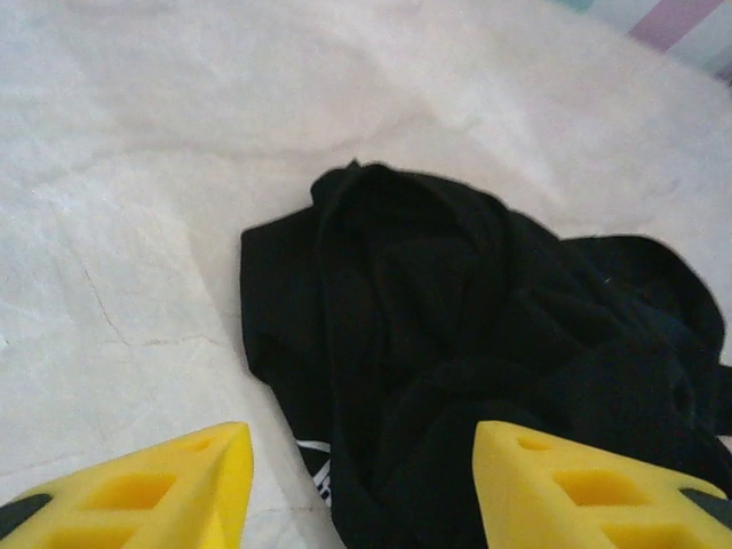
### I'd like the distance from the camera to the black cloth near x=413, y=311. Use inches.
Roughly 9.4 inches.

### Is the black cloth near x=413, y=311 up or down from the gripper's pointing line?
Down.

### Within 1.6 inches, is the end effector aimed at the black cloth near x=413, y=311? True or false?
False

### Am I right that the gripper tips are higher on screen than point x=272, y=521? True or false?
True.

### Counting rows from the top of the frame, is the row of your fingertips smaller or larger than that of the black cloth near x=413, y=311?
Larger.

